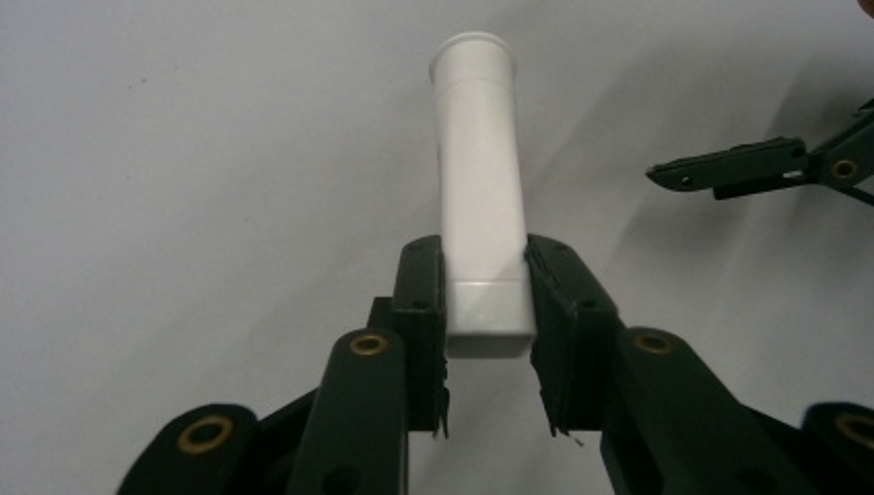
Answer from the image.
In this picture, how far from the camera is the tube? Report lengths in centimetres. Return JSON. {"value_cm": 9.5}
The tube — how wide is it in reality? Report lengths in centimetres. Return JSON. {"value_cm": 1.6}
